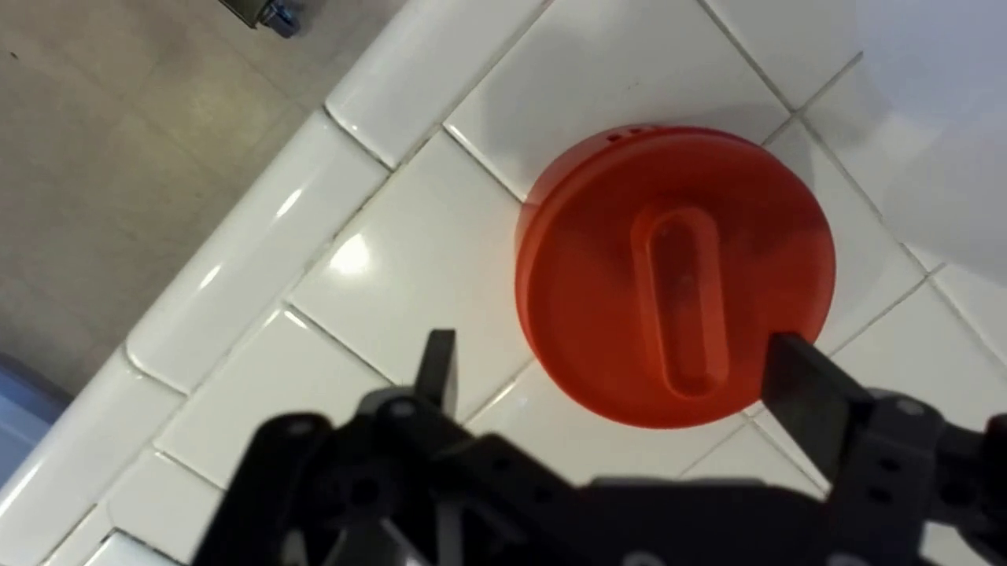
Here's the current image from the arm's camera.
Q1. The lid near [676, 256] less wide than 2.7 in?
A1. Nope

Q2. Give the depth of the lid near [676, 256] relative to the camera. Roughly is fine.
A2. About 20 cm

